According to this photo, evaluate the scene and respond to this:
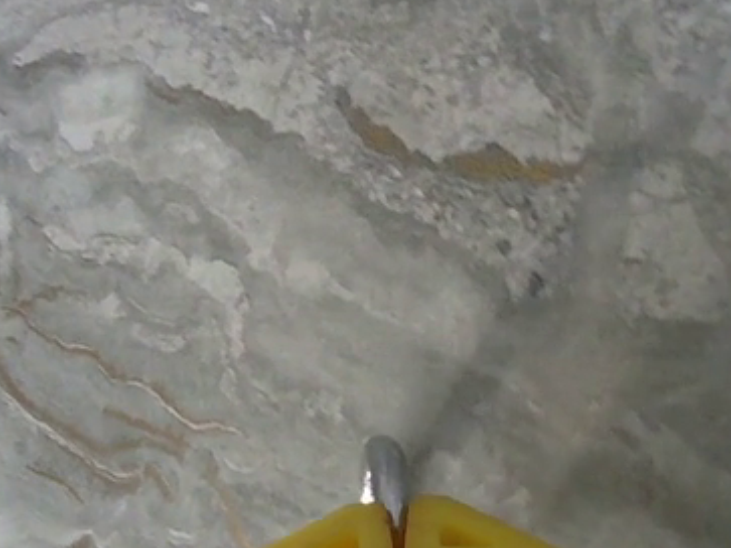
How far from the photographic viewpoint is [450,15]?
110mm

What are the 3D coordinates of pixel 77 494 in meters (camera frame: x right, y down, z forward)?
(-0.058, 0.044, 0.162)

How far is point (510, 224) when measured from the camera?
10.8cm

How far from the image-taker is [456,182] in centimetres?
11.2

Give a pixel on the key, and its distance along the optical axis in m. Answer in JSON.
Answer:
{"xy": [387, 474], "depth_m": 0.119}

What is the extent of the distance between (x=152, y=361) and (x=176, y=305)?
0.041 feet

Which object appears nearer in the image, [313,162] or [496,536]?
[496,536]

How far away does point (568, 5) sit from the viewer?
101 mm

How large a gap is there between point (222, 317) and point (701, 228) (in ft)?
0.261

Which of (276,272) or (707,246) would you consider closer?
(707,246)

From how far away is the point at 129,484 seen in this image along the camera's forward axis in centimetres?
15.3

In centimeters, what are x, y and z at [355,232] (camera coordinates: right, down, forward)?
(-0.1, -0.6, 12.2)

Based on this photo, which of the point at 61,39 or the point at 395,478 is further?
the point at 61,39

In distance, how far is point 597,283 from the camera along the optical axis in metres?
0.103

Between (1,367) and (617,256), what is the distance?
13.4 centimetres

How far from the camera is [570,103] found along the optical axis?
102 mm

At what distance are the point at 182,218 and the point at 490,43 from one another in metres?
0.064

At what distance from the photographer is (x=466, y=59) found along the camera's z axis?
11.0 centimetres
